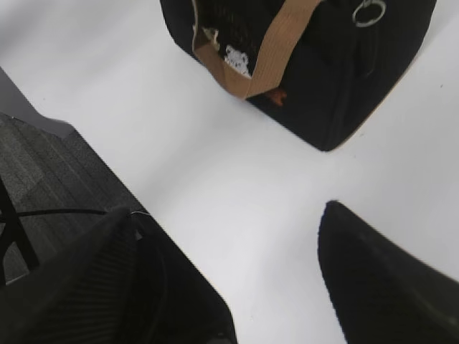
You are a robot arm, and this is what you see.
Q: in the tool frame, how should the end effector translate to align with the zipper located at (x=367, y=11)? right: 107 millimetres, up: 64 millimetres
would 89 millimetres of forward travel leave the gripper short of the zipper located at (x=367, y=11) yes
